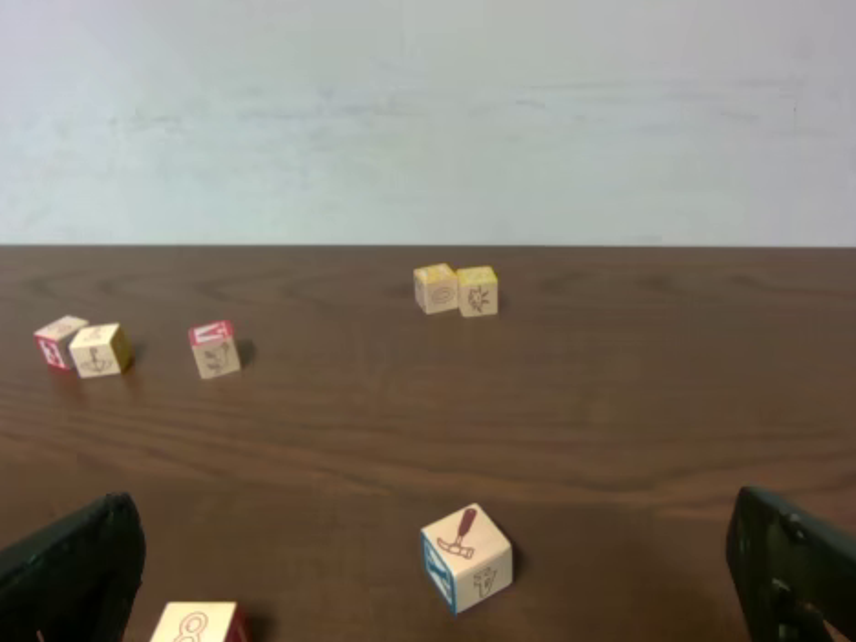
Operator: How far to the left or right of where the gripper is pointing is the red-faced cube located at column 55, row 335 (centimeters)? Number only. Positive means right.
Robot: -28
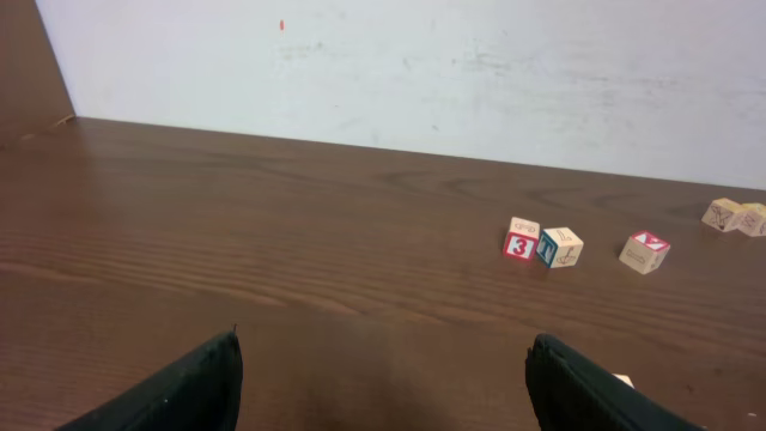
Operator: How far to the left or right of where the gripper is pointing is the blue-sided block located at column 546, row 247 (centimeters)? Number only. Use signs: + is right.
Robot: 16
